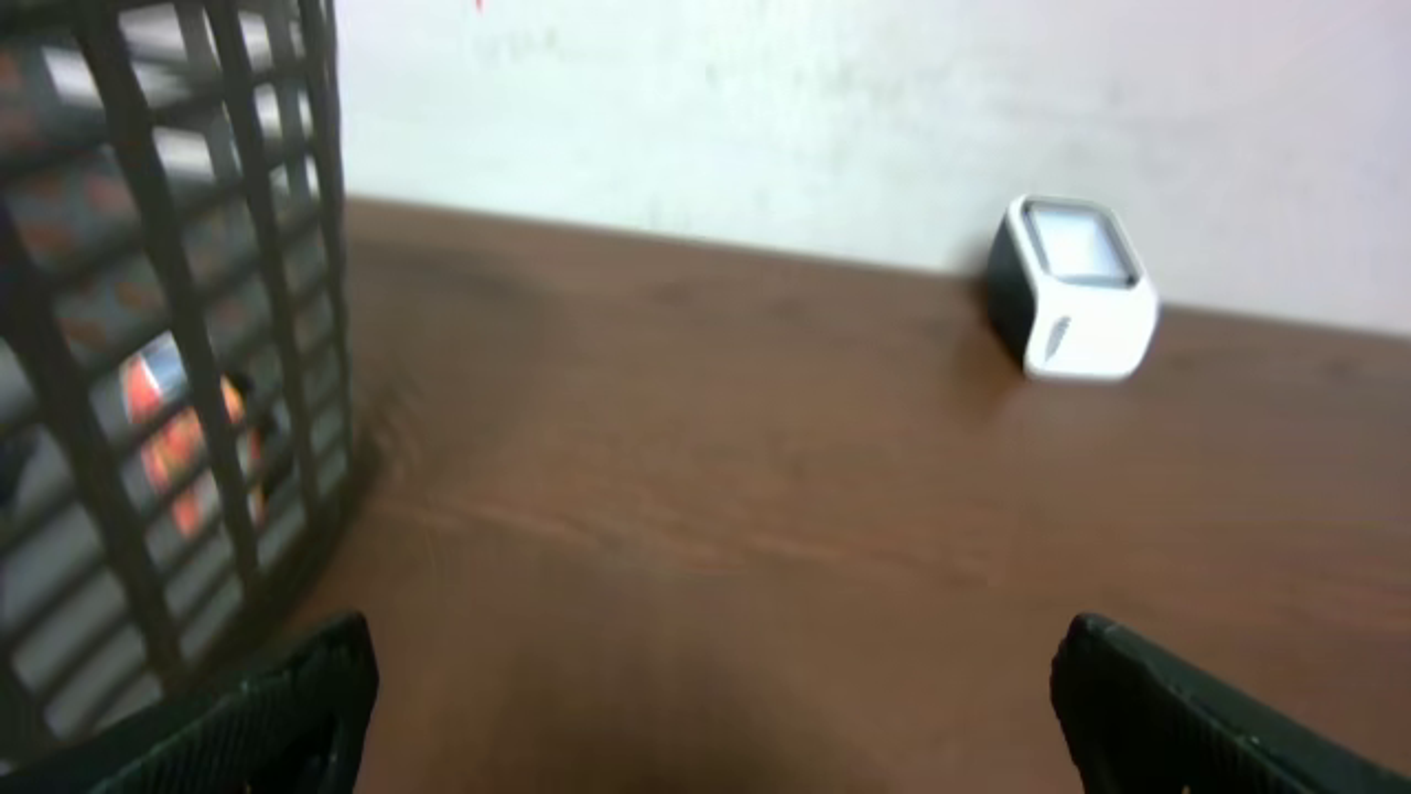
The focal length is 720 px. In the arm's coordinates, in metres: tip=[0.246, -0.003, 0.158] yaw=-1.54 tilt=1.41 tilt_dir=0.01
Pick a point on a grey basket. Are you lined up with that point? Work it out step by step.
Grey basket: at (173, 168)
Going straight down, the gripper lands: below the image
Offset right in the image ≈ -0.130 m
Offset up in the image ≈ 0.108 m
Image right, in the arm's axes = (cos(yaw), sin(yaw)) = (cos(-1.54), sin(-1.54)) = (0.031, -1.000)
Image up, in the arm's axes = (-sin(yaw), cos(yaw)) = (1.000, 0.031)
Move = offset right · image right + offset up · image up = -0.130 · (0.031, -1.000) + 0.108 · (1.000, 0.031) = (0.104, 0.133) m
Target = tip + move = (0.246, -0.003) + (0.104, 0.133) = (0.350, 0.130) m
Length of the move = √(0.104² + 0.133²) = 0.169 m
Lined up (within 0.02 m)? 0.169 ≥ 0.02, so no
